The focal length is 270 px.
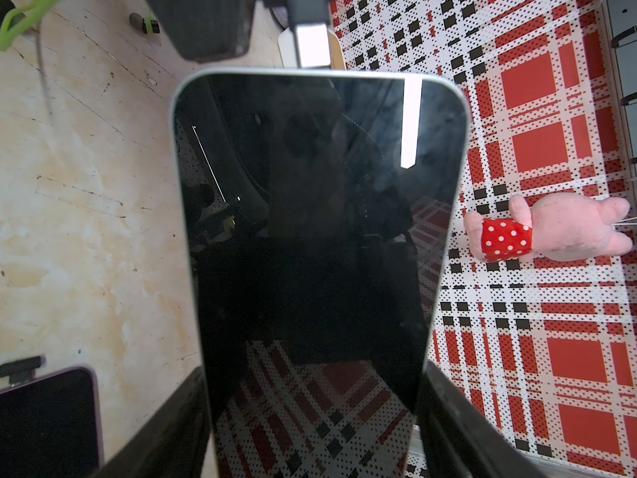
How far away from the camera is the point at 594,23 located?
1.440 feet

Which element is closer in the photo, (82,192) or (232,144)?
(232,144)

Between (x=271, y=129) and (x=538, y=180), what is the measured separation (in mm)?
608

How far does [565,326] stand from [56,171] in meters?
0.739

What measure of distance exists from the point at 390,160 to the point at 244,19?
0.050m

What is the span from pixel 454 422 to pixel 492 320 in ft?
1.979

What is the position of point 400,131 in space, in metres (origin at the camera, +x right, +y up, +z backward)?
(0.021, 0.026, -0.069)

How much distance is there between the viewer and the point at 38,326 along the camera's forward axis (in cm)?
17.7

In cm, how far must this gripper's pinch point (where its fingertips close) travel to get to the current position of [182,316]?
21.0

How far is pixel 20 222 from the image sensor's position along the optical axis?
0.574 feet

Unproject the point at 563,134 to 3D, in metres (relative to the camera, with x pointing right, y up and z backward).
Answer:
(0.427, 0.171, -0.476)

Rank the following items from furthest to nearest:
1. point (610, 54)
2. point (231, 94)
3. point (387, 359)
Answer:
point (610, 54) → point (387, 359) → point (231, 94)

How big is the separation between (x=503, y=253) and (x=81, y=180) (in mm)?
559

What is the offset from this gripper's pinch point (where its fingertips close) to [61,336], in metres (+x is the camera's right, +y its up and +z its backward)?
(-0.181, -0.016, -0.090)

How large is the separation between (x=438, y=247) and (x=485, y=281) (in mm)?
587

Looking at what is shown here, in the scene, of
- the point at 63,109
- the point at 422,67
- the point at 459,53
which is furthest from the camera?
the point at 422,67

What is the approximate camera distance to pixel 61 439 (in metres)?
0.179

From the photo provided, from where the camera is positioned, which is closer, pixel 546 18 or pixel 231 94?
pixel 231 94

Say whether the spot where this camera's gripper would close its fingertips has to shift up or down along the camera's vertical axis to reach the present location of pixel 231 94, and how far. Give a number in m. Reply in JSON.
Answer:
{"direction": "up", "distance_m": 0.083}

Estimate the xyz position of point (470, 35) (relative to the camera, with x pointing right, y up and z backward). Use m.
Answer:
(0.303, 0.380, -0.537)

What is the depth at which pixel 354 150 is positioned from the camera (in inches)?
2.74

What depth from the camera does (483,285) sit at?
1.871 ft

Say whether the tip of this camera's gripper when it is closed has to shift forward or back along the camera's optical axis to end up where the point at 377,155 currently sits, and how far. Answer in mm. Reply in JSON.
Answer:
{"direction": "back", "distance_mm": 26}

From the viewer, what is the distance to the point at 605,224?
39.6cm

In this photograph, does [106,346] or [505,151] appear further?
[505,151]

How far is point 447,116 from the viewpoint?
0.068 meters

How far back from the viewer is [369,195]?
0.239ft
